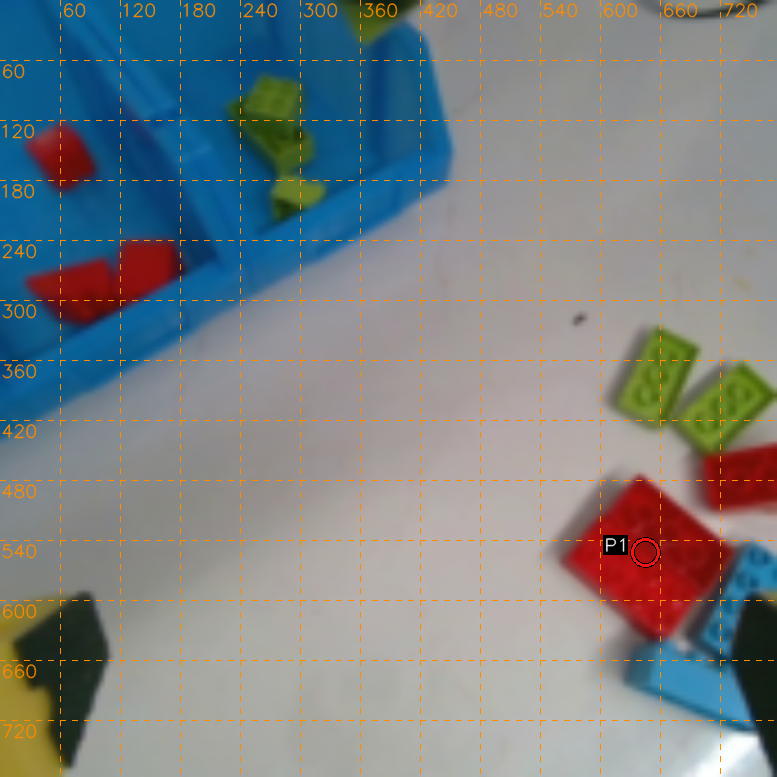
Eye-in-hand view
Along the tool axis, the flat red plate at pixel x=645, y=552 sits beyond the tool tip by 20.1 centimetres.
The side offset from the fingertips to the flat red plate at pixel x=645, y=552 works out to 12.8 centimetres right.
